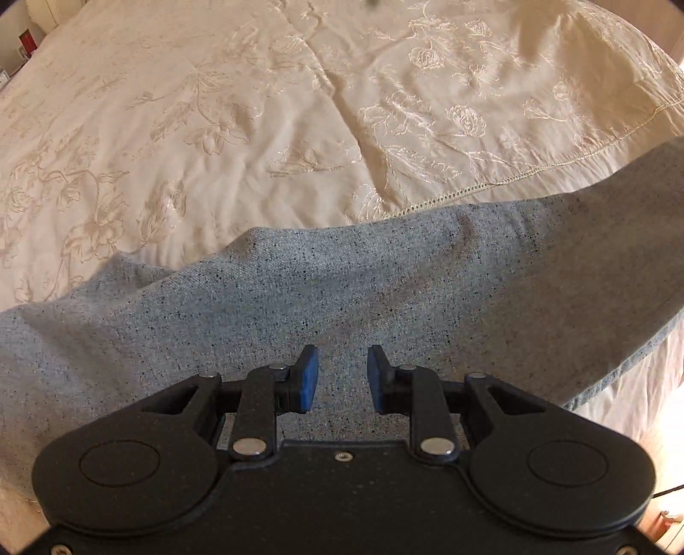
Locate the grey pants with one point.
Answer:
(342,277)

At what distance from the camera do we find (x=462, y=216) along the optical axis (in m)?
0.230

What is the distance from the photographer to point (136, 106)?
292 mm

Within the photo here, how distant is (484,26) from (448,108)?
29.8cm

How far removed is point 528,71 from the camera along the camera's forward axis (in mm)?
344

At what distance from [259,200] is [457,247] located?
161 mm

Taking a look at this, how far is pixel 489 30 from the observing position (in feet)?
1.241

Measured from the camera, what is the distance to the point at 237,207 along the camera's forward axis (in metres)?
0.248

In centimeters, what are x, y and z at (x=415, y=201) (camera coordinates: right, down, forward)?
(5.8, -6.8, 25.6)

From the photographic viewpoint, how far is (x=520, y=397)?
0.253 ft

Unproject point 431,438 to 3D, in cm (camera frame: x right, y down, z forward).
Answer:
(1.9, 3.5, 6.3)

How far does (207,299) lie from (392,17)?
0.506 meters

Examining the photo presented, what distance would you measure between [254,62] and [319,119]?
0.148 m

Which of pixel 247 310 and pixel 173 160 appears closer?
pixel 247 310

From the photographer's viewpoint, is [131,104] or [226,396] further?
[131,104]

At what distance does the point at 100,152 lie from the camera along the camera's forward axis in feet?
0.875

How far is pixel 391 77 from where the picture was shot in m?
0.316

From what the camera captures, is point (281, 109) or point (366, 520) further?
point (281, 109)
